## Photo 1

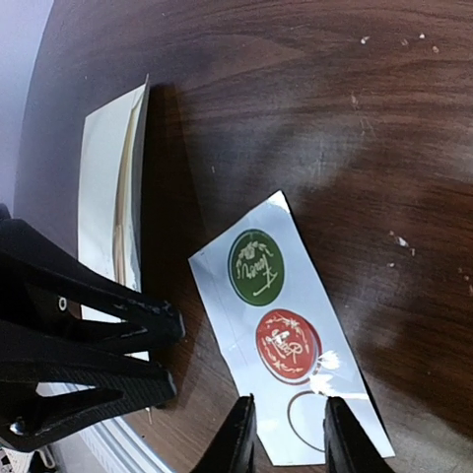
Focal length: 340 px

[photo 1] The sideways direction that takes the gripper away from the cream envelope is right.
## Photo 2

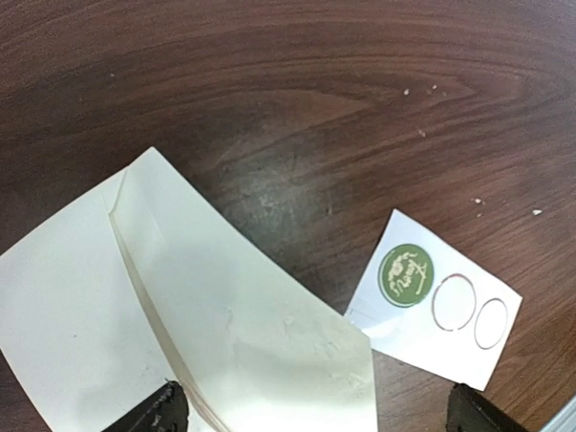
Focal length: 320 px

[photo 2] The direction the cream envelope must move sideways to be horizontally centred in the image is right.
